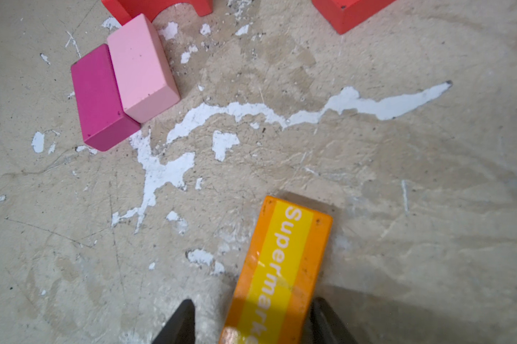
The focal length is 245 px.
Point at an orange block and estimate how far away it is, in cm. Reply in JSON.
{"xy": [277, 289], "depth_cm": 9.1}
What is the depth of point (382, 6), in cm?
12.6
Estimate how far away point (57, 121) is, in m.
0.17
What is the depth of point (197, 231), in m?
0.12
